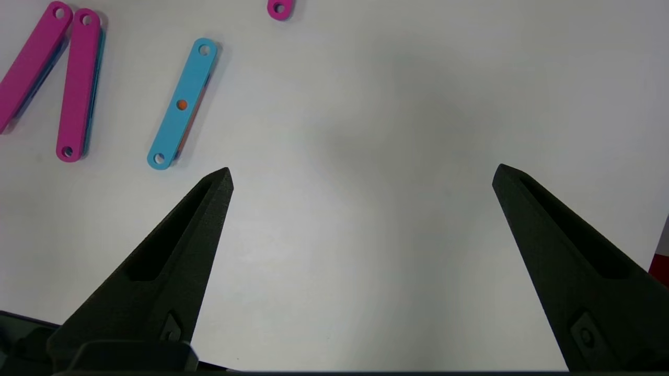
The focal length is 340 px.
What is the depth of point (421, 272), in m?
0.32
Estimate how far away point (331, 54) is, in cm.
30.3
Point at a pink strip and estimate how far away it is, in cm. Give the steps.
Location: (84, 43)
Opposite edges: (65, 83), (92, 87)
Apparent size = √((92 - 65)² + (87 - 83)²) = 27 px
Physical size ≈ 2.3 cm
Distance = focal length · physical size / apparent size = 340 · 2.3 / 27 = 29.0 cm
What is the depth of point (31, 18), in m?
0.29
